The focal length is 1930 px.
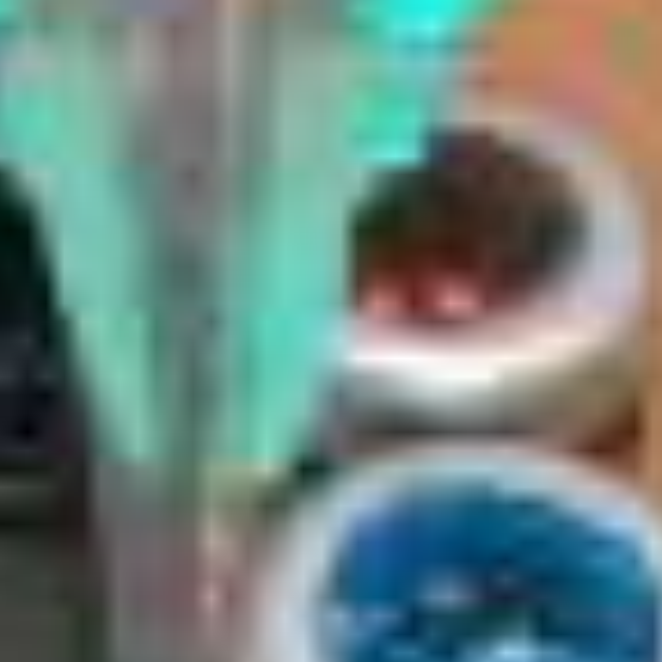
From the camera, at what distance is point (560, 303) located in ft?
0.922

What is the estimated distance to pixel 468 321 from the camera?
27.8 cm

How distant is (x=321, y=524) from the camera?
0.250 metres

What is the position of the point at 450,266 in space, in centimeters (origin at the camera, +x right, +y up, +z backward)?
(1.7, 0.9, -28.4)

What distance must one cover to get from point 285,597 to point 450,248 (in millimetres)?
68

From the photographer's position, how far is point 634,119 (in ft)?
1.216

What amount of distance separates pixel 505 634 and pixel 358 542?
2.2cm

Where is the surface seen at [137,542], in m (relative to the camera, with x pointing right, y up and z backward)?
(-0.153, -0.168, -1.521)

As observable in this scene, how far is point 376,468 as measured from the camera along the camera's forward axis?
0.257 meters

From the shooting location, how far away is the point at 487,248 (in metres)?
0.286

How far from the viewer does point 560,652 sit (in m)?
0.235

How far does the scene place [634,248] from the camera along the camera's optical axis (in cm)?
29.1

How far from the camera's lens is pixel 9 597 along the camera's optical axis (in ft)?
6.087

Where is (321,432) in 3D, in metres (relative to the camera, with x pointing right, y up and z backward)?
(-0.001, -0.015, -0.285)
